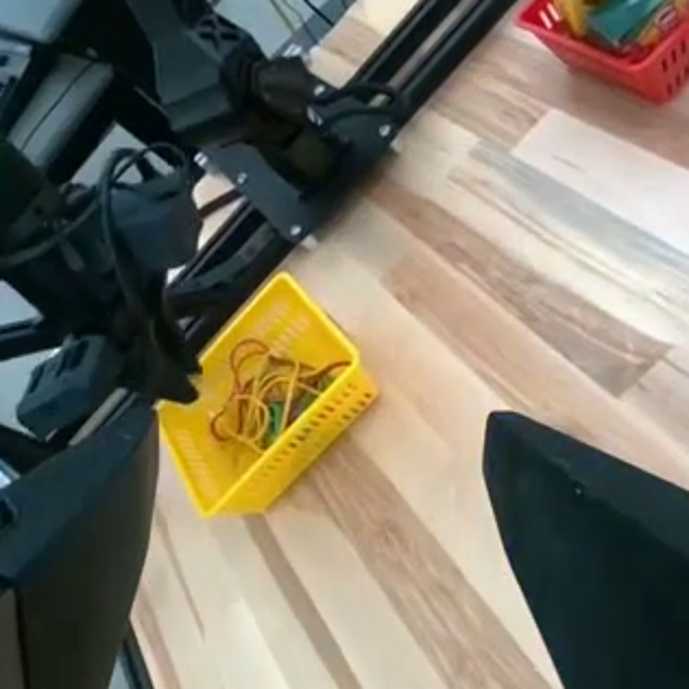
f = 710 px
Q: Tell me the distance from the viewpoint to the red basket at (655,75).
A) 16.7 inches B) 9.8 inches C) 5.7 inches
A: A) 16.7 inches
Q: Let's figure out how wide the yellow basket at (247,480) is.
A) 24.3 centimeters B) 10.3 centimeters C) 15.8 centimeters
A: C) 15.8 centimeters
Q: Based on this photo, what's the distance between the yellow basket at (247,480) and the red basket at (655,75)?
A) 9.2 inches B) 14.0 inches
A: B) 14.0 inches
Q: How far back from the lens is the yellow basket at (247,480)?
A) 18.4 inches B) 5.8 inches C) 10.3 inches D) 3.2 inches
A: A) 18.4 inches
